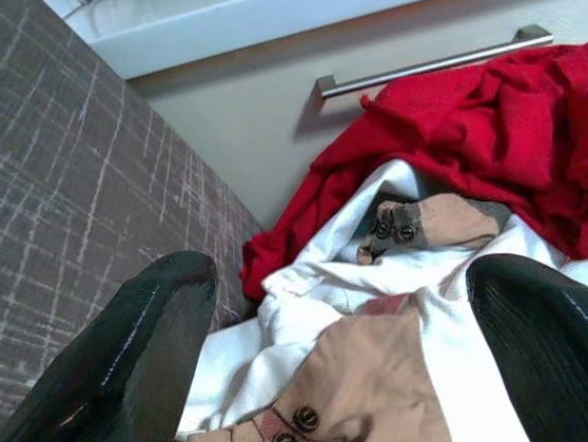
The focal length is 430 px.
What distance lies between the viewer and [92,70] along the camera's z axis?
29.1 centimetres

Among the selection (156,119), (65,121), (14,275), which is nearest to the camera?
(14,275)

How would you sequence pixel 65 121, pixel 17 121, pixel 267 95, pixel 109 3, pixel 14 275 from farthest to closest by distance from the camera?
pixel 109 3
pixel 267 95
pixel 65 121
pixel 17 121
pixel 14 275

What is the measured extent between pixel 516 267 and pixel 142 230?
0.235 meters

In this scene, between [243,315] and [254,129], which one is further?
[254,129]

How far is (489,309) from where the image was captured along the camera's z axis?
90 millimetres

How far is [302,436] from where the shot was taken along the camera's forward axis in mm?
158

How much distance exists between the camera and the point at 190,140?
401mm

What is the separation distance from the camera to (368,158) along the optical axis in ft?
0.947

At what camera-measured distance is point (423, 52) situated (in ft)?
1.156

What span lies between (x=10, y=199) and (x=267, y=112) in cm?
23.0

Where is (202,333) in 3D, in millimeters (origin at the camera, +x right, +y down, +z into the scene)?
(-20, 25, 96)

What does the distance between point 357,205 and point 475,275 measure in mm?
164

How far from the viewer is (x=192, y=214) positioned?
33.2 centimetres

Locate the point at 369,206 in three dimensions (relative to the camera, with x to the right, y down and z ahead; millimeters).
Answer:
(46, -9, 260)

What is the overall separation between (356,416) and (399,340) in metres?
0.042

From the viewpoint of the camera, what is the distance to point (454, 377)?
0.590ft

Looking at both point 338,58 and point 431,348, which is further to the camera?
point 338,58

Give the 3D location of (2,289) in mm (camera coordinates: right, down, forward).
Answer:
(-118, 28, 177)

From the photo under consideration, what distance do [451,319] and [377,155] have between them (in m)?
0.123

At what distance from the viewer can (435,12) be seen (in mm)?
332

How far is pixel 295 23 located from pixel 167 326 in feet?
0.990

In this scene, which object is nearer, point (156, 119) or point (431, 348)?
point (431, 348)
